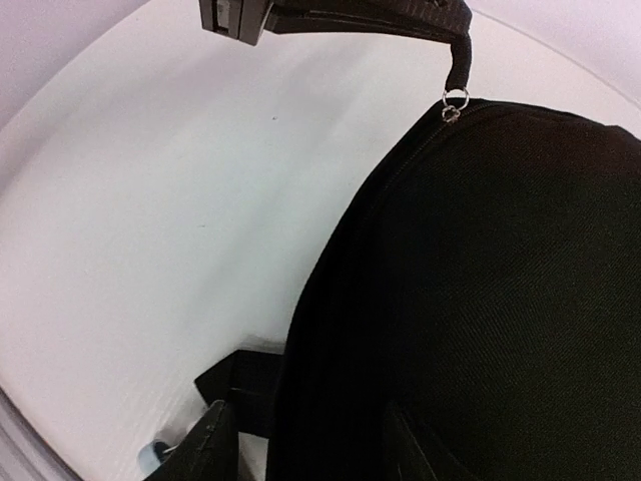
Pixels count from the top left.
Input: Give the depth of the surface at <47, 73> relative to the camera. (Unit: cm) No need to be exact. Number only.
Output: 34
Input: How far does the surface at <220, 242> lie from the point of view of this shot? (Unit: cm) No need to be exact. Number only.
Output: 25
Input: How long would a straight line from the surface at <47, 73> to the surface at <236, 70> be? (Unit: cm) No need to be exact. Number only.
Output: 29
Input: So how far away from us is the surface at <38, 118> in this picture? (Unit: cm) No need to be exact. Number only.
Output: 33
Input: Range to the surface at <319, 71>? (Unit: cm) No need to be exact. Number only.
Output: 33
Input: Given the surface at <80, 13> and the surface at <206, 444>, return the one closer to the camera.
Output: surface at <206, 444>
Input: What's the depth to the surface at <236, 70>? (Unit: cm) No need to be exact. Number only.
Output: 34
